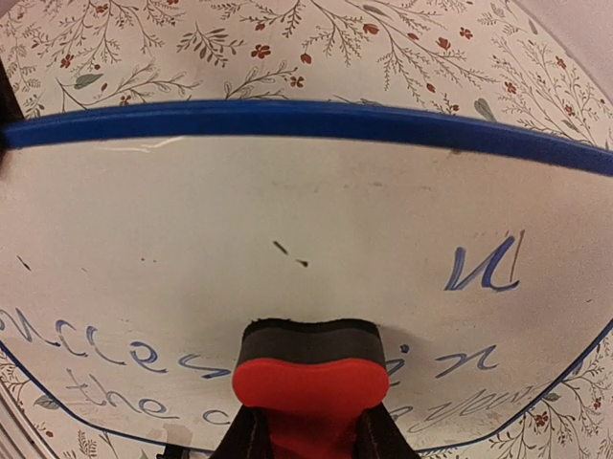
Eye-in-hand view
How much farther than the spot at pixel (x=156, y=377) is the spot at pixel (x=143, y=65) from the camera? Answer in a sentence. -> Measured from the camera, the spot at pixel (x=143, y=65) sits behind the spot at pixel (x=156, y=377) by 0.136 metres.
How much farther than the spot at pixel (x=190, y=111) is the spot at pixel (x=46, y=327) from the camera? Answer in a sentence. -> Measured from the camera, the spot at pixel (x=46, y=327) sits behind the spot at pixel (x=190, y=111) by 0.041 metres.
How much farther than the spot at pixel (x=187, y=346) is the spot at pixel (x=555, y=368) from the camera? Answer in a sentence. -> Measured from the camera, the spot at pixel (x=555, y=368) sits behind the spot at pixel (x=187, y=346) by 0.022 metres.
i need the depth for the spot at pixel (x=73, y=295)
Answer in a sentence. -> The scene depth at the spot at pixel (x=73, y=295) is 0.079 metres.
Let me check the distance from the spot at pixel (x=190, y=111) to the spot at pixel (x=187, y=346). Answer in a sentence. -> Between the spot at pixel (x=190, y=111) and the spot at pixel (x=187, y=346), the distance is 0.072 metres.
